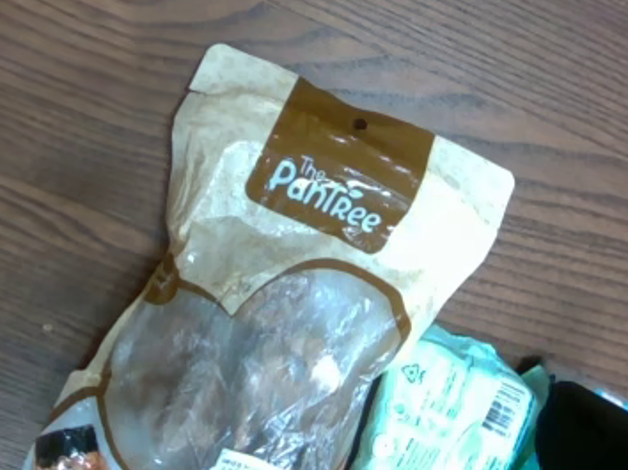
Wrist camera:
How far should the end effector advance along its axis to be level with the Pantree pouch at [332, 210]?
15.4 cm
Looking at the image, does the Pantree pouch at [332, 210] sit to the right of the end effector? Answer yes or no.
Yes
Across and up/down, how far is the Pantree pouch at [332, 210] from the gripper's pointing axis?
3.6 cm right, 4.0 cm down
